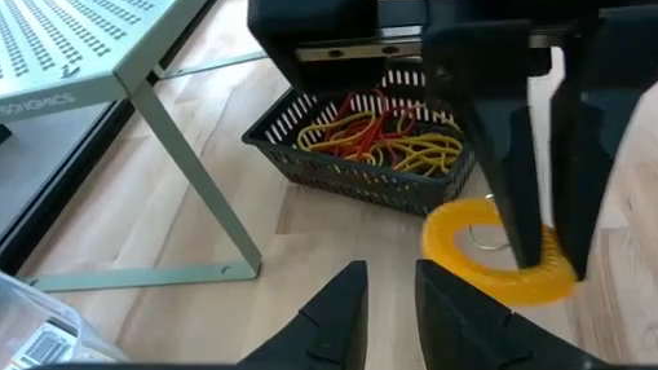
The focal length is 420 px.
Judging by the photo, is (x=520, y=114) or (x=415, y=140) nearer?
(x=520, y=114)

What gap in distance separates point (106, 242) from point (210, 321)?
0.470 ft

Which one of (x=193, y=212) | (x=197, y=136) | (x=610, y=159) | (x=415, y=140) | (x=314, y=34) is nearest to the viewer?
(x=610, y=159)

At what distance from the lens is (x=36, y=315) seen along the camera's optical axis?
311 millimetres

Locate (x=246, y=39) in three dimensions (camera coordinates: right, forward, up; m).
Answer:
(-0.108, 0.564, 0.191)

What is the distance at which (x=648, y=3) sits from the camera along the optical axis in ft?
0.396

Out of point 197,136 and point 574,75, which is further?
point 197,136

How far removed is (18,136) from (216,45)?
290.8 cm

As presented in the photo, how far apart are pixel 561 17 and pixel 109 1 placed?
0.835ft

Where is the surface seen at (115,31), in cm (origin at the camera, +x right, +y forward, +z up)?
(-10.5, 21.6, 7.6)

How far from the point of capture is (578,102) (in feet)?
0.391

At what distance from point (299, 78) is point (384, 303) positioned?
0.444 ft

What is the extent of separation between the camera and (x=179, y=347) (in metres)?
0.255

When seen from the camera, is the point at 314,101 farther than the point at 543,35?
Yes

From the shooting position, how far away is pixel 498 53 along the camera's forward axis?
0.387ft

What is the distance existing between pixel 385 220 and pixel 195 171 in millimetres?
124

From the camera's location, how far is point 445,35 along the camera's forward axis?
11.9 centimetres

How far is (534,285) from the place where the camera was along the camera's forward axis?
4.35 inches

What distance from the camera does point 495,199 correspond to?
0.435ft

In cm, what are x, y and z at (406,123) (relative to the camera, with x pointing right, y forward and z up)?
(6.1, 32.5, 4.8)

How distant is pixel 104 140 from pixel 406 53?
0.409 m

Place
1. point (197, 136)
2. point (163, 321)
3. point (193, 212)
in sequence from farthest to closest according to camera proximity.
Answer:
point (197, 136) → point (193, 212) → point (163, 321)

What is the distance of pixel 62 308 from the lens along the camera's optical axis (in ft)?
0.796
